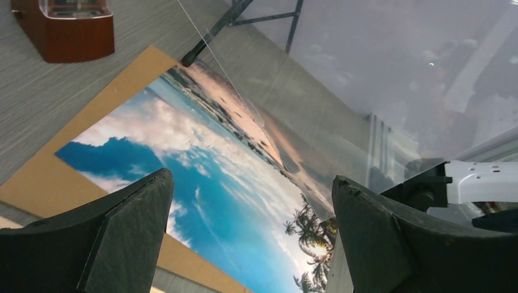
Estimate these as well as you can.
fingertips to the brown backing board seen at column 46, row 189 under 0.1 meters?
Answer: No.
